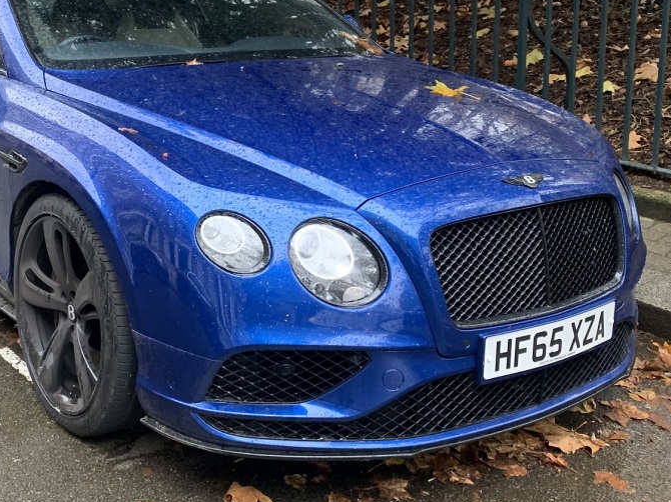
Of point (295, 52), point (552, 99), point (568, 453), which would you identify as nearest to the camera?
point (568, 453)

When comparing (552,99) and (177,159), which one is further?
(552,99)

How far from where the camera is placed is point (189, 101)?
3319 mm

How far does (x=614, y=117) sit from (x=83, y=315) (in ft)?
14.4

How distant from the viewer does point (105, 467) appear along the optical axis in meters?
3.15

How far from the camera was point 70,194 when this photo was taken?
3060 millimetres

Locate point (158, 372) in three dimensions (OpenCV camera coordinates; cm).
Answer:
(-52, 35, 284)

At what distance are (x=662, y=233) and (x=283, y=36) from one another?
2335mm

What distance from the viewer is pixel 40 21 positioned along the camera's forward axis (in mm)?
3751

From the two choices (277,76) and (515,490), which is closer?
(515,490)

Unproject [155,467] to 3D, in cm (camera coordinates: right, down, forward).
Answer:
(-58, 70, 316)

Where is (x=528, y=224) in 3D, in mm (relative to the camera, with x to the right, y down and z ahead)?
(562, -81, 2942)

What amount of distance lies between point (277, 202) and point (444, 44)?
218 inches

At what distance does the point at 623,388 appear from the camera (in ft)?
12.6

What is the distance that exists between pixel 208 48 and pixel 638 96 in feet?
12.3

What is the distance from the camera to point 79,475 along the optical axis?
310 centimetres

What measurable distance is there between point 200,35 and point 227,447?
6.26 ft

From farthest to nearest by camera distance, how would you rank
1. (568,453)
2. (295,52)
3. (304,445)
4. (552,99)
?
(552,99)
(295,52)
(568,453)
(304,445)

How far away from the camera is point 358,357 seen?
2.71 m

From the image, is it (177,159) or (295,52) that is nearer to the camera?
(177,159)

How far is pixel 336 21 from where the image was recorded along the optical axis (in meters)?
4.56

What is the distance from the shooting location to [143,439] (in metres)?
3.34

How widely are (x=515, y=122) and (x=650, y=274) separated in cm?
156
